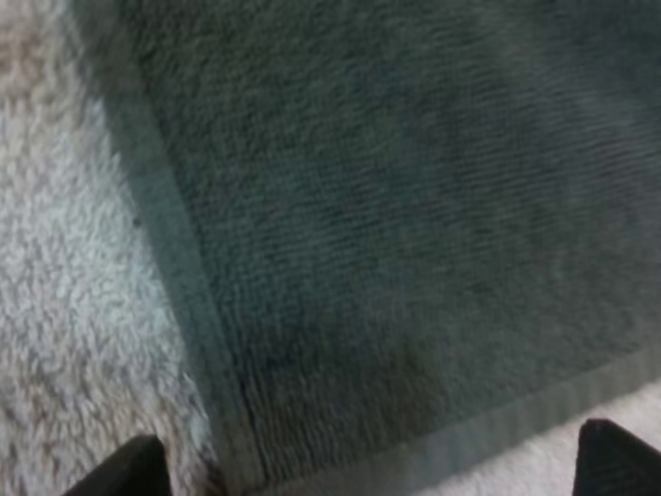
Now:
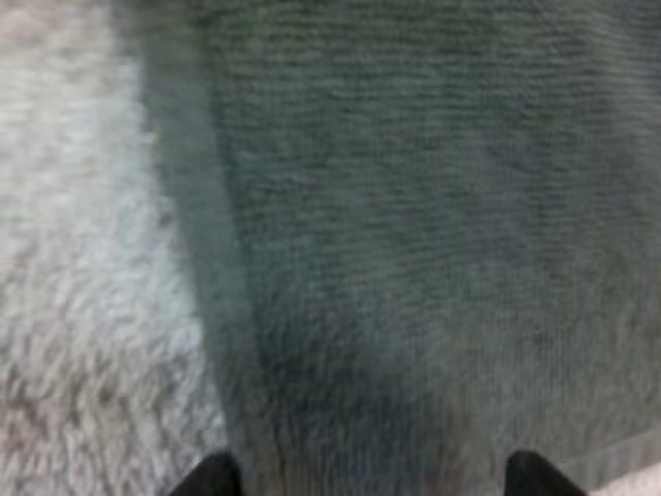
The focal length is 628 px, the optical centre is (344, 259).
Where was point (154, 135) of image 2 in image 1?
[118, 153]
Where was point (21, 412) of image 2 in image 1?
[38, 386]
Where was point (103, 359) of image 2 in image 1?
[99, 337]
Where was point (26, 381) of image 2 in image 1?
[40, 359]
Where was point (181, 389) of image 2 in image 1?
[166, 359]
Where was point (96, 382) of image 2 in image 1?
[95, 357]
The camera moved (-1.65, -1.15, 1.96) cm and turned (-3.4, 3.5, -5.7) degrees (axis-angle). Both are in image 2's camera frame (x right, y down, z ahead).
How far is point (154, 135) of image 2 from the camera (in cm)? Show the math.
In image 1: (118, 153)
Lens distortion: small
With the camera's turn undone = (118, 153) rotated by (3.4, -3.5, 5.7) degrees = (84, 86)
Disparity in x = 84 - 154 = -70 px
Pixels from centre = 84 - 344 = -260 px
Depth = (focal length × move right - pixels from centre × move ahead) / disparity = (628 × (-1.65) - (-260) × 1.96) / (-70) = (-1036.2 - (-509.6)) / (-70) = -526.6 / (-70) = 7.5 cm
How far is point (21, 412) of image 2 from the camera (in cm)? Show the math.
In image 1: (38, 386)
Lens distortion: small
With the camera's turn undone = (38, 386) rotated by (3.4, -3.5, 5.7) degrees = (-18, 318)
Disparity in y = 318 - 412 = -94 px
Pixels from centre = 318 - 259 = 59 px
Depth = (focal length × move down - pixels from centre × move ahead) / disparity = (628 × (-1.15) - 59 × 1.96) / (-94) = (-722.2 - 115.64) / (-94) = -837.84 / (-94) = 8.9 cm
